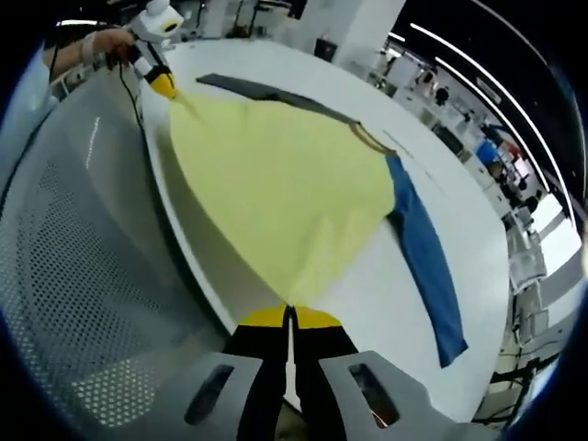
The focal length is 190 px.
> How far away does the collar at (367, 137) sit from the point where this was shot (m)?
0.412
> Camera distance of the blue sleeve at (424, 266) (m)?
0.244
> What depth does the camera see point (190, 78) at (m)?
0.414
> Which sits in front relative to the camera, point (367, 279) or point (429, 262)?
point (367, 279)
